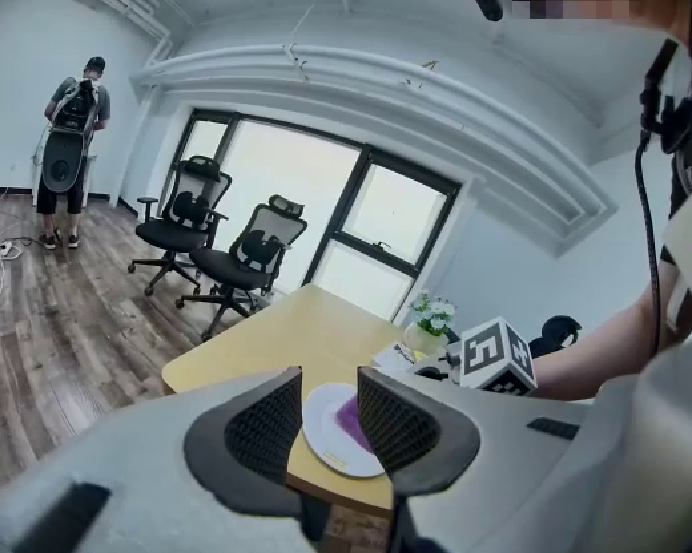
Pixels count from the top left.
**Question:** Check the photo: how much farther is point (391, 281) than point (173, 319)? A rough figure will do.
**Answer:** approx. 85 cm

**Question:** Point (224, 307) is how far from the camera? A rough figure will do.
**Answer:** approx. 129 cm

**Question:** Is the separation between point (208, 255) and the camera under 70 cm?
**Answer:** no

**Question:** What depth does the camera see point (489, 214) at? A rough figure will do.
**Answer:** approx. 141 cm

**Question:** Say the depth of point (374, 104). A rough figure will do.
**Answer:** approx. 135 cm

